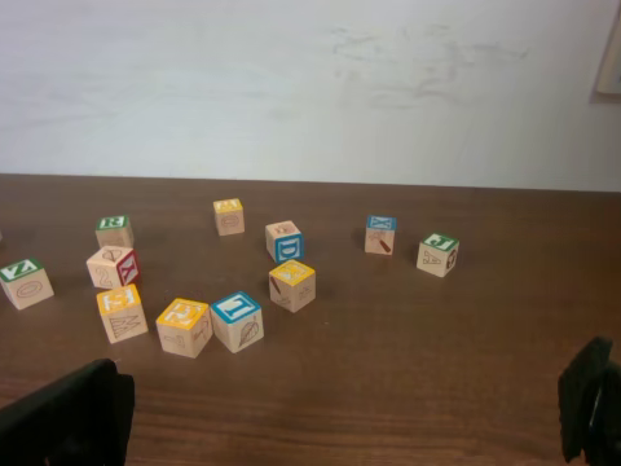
<question>How far is the spot at pixel (400, 443) from where the picture was taken?
A. 19cm
B. 27cm
C. 13cm</question>
<answer>B.</answer>
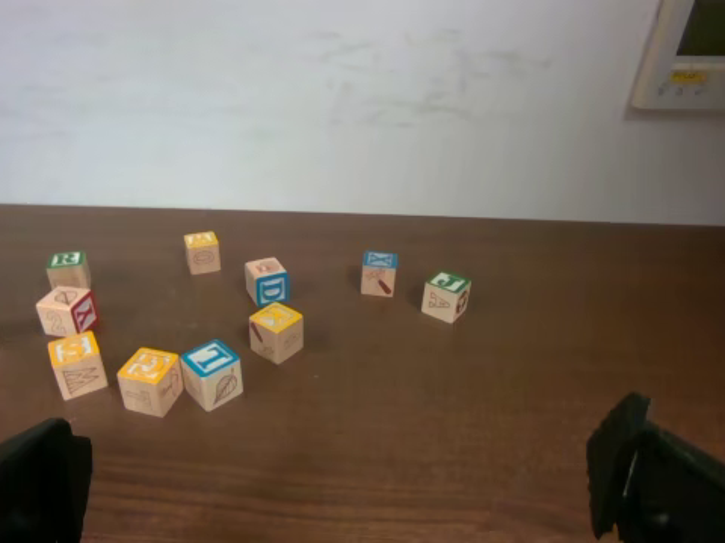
<question>How far is the spot at pixel (627, 141) from where the picture was taken?
A. 172cm
B. 37cm
C. 62cm
D. 103cm</question>
<answer>C.</answer>
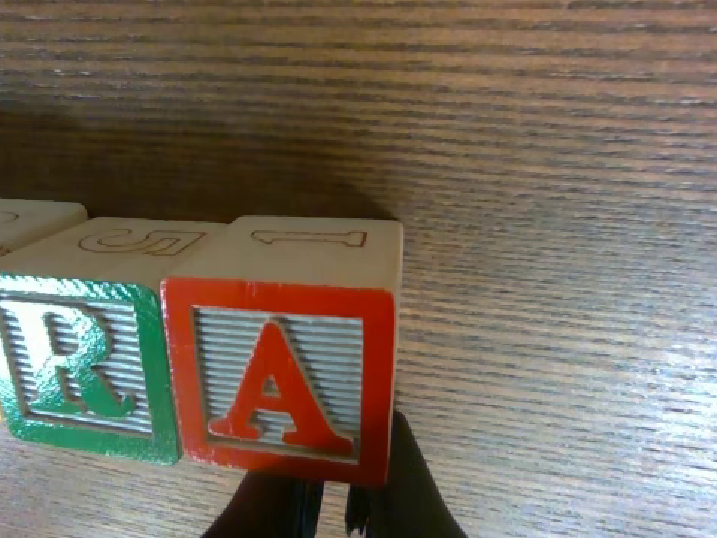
<question>How far is the spot at pixel (592, 109) from where the picture was taken?
A. 29cm
B. 4cm
C. 15cm
D. 8cm</question>
<answer>D.</answer>
